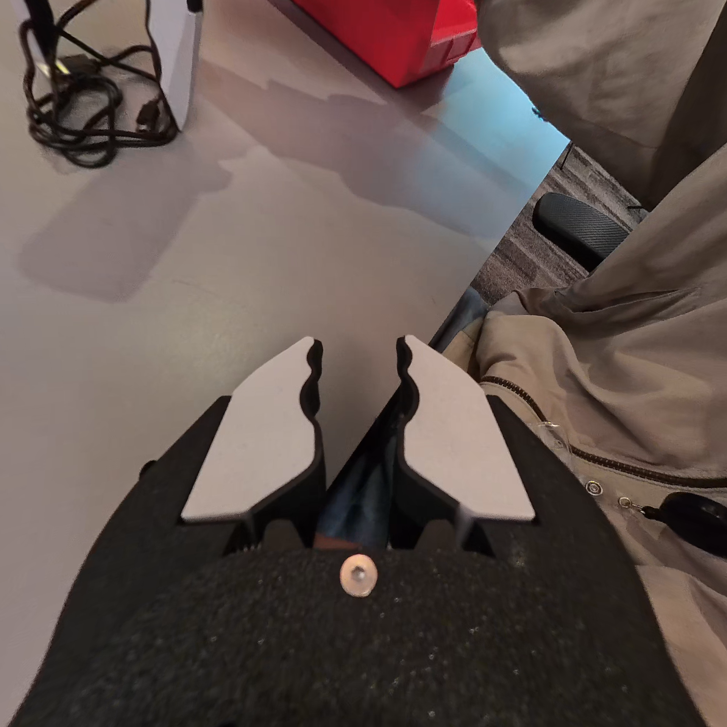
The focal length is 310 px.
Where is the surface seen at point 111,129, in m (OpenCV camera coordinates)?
(-0.155, -0.144, 0.188)

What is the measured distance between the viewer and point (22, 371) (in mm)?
130

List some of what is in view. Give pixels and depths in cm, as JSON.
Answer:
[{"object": "red bin", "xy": [393, 35], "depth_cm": 30.7}, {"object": "black chair armrest", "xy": [578, 228], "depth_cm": 33.0}]

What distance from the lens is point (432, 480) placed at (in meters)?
0.068

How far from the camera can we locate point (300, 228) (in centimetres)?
21.8

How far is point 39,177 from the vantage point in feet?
0.540

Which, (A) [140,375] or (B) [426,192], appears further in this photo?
(B) [426,192]

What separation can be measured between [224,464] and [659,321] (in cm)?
31.7

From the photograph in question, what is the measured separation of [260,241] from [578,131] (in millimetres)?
259

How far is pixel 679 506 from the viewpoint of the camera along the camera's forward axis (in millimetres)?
185

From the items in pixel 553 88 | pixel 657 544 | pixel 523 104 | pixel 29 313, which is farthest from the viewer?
pixel 523 104

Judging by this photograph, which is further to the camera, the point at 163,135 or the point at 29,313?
the point at 163,135

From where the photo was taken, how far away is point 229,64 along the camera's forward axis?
258 millimetres

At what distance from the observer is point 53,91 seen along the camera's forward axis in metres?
0.183

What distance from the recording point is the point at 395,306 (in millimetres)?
221

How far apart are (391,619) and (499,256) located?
1669 millimetres

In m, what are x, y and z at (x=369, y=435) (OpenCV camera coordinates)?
(0.003, 0.043, 0.181)

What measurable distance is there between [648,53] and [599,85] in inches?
0.96
